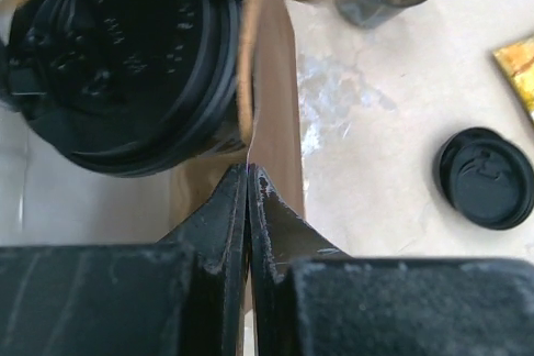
Question: Do you know how wide the black lid seen at column 486, row 176 is in centimetres?
Answer: 10.5 cm

Question: What distance is the black lid seen at column 486, row 176 from the camera at in centimetres?
Answer: 43.2 cm

